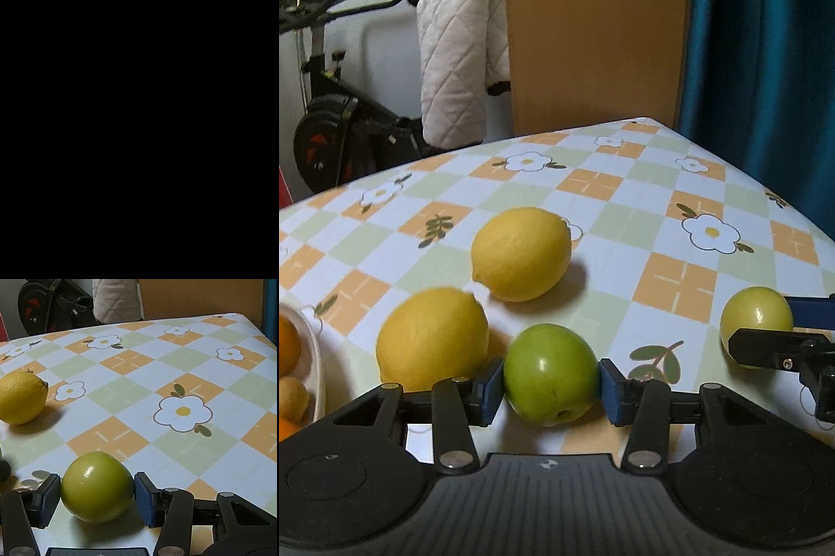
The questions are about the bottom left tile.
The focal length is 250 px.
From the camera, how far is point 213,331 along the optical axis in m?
0.397

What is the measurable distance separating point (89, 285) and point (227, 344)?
4.186ft

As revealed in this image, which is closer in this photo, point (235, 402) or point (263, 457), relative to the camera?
point (263, 457)

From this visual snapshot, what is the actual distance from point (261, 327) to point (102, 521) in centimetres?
52.2

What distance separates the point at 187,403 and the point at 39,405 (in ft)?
0.499

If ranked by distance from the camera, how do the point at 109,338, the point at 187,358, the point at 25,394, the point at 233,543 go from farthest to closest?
1. the point at 109,338
2. the point at 187,358
3. the point at 25,394
4. the point at 233,543

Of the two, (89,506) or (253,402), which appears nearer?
(89,506)

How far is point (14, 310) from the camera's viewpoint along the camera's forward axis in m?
1.434

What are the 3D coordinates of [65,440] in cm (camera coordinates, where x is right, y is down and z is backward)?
(-7.0, 2.2, -23.5)

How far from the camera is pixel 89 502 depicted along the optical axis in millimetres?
125

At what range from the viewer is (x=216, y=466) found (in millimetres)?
194

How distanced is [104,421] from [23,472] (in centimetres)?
9.2

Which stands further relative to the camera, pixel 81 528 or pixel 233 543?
pixel 81 528

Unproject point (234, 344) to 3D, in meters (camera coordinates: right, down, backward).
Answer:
(0.147, -0.108, -0.353)

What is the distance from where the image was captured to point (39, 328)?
4.382ft

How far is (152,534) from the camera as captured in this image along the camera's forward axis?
158mm

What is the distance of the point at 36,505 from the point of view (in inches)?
3.65

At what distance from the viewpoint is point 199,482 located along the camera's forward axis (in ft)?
0.607

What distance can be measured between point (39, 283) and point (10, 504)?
1380 millimetres

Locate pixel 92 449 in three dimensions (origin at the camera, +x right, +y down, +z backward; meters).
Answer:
(-0.041, 0.028, -0.224)

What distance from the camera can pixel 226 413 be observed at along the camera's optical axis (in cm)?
24.1

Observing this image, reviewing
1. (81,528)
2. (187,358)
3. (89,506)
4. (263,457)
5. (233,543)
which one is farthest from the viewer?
(187,358)

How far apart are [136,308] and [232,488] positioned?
0.763 metres
